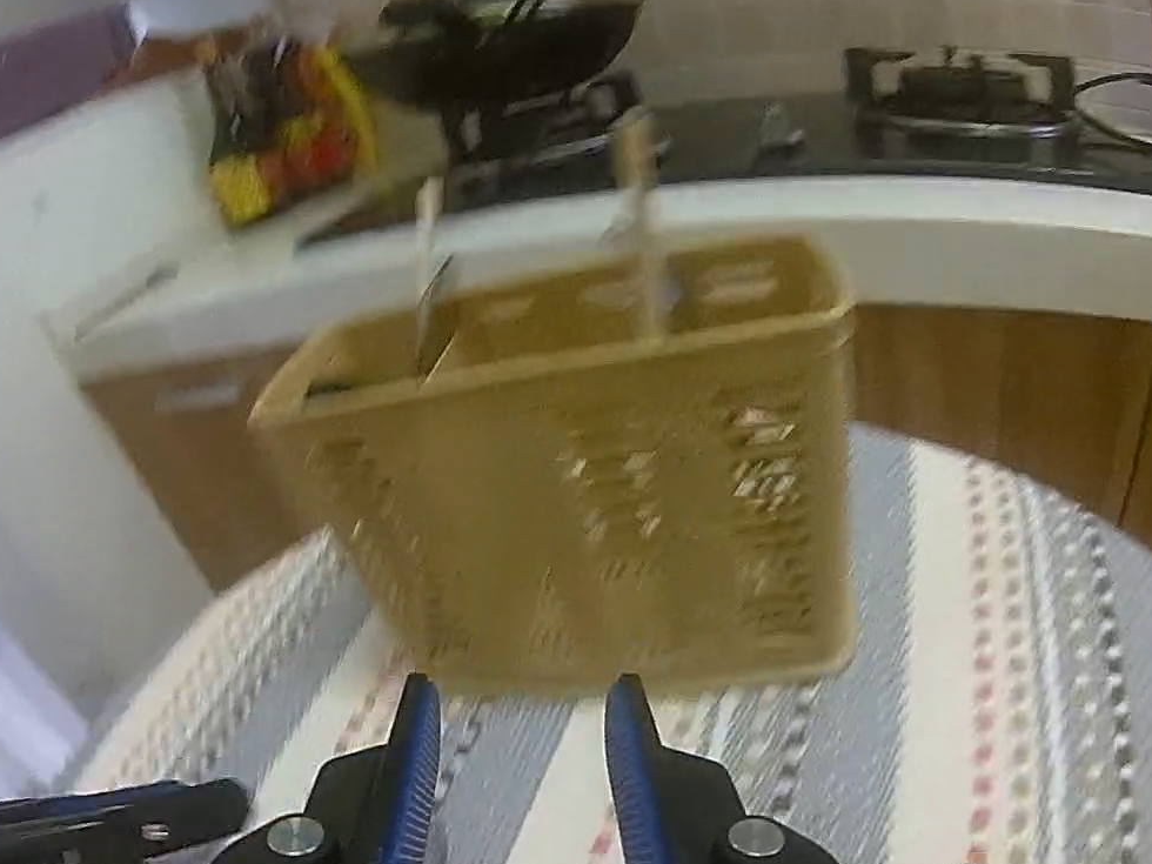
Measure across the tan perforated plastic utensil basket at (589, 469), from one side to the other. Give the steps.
Actual size ≈ 16.0 cm
Opposite edges: (539, 273), (587, 695)
Apparent size = √((587 - 539)² + (695 - 273)²) = 425 px
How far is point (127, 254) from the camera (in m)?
0.765
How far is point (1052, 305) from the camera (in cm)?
29.5
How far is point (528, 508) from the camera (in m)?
0.222
